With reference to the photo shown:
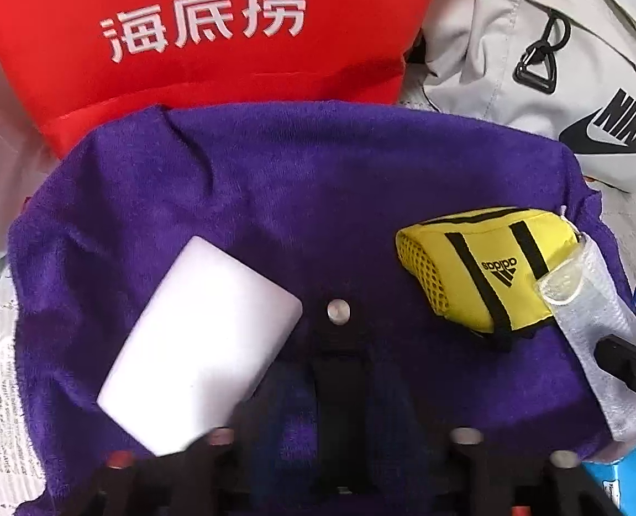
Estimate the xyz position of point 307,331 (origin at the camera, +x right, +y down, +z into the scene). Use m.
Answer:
(-0.005, 0.033, 0.152)

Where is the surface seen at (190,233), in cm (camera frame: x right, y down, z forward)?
(-6.7, -1.4, 16.9)

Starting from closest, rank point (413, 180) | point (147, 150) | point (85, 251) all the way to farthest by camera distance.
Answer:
point (85, 251) → point (147, 150) → point (413, 180)

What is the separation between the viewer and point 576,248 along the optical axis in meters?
0.149

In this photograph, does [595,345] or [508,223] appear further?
[508,223]

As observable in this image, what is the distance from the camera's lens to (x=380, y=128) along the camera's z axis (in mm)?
188

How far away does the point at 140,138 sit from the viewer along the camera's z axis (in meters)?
0.157

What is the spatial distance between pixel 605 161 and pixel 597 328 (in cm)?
18.6

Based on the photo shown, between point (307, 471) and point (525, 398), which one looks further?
point (525, 398)

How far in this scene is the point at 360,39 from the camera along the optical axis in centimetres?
14.7

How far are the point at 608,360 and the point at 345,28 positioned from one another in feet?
0.673

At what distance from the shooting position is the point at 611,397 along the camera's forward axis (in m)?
0.115

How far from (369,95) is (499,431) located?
203mm

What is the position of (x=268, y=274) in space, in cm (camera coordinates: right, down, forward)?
(-2.4, 0.8, 16.3)

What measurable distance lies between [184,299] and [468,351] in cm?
13.8

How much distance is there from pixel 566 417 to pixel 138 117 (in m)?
0.295

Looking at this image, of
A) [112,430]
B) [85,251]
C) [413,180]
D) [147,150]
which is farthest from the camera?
[413,180]

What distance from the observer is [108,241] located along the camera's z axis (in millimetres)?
152

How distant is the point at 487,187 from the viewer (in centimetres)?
20.5

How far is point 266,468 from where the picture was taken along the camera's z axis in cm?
6.8

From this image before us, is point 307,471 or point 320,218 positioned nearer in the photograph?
point 307,471

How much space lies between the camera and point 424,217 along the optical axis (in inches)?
7.52

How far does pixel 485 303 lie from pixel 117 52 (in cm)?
21.5
